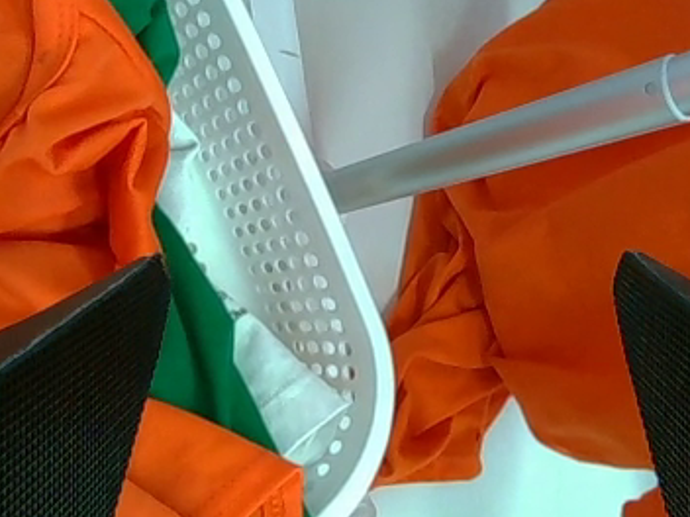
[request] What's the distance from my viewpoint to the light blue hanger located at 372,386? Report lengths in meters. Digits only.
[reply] no light blue hanger visible
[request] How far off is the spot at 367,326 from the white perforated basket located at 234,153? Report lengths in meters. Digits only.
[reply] 0.107
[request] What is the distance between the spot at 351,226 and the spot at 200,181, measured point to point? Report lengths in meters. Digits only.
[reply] 0.114
